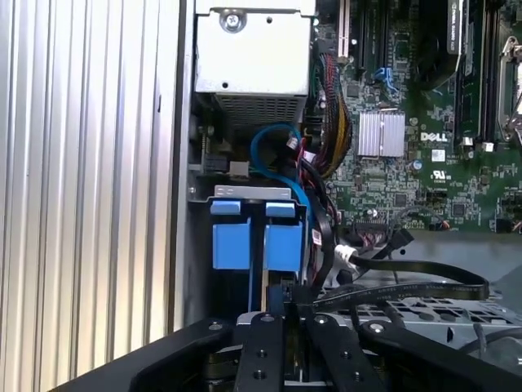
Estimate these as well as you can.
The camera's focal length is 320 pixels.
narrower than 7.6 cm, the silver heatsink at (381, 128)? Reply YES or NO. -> YES
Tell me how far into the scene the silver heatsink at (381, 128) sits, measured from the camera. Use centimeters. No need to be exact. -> approximately 31 cm
